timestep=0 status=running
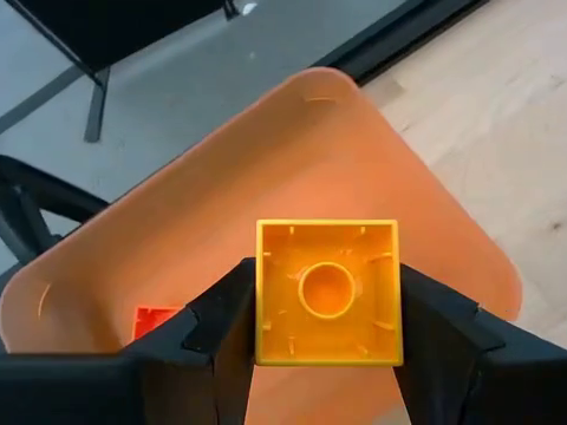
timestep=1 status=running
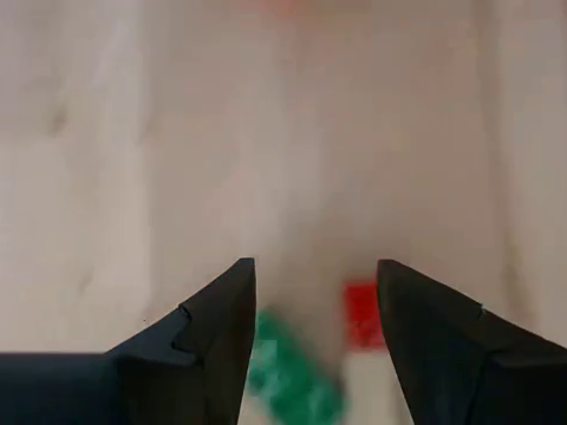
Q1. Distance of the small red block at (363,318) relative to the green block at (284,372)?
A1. 4.6 centimeters

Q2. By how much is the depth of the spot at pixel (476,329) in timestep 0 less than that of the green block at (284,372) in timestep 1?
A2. 11.4 centimeters

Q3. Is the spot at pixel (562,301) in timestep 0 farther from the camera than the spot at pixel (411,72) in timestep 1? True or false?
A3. false

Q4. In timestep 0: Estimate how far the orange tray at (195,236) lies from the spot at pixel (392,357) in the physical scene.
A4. 15.8 centimeters

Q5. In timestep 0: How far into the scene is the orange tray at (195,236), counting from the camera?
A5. 22.1 centimeters

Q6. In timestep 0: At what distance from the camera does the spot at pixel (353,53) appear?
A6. 21.5 centimeters

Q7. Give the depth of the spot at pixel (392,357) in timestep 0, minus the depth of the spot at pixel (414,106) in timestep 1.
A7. -12.2 centimeters

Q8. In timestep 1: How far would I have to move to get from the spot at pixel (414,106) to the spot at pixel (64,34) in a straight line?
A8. 19.8 centimeters

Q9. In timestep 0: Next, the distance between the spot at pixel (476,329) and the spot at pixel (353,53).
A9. 18.5 centimeters

